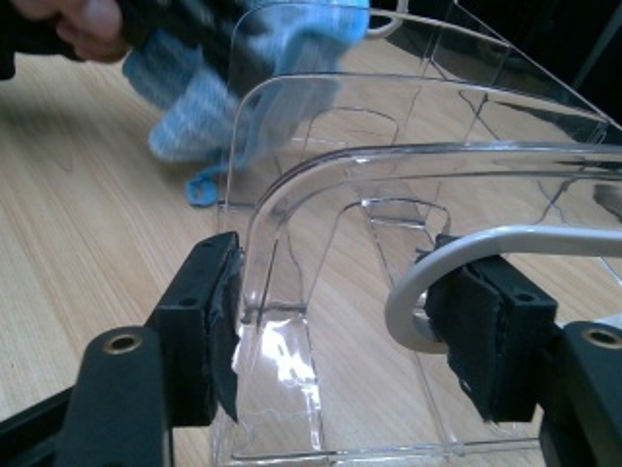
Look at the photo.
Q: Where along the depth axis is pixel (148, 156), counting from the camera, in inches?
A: 11.5 in
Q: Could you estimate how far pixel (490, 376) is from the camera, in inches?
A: 3.0 in
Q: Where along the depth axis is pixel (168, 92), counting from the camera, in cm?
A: 24.4 cm
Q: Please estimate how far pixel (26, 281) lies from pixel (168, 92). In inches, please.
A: 5.0 in
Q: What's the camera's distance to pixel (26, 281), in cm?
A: 20.0 cm
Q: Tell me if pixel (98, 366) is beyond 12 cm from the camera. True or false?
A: false
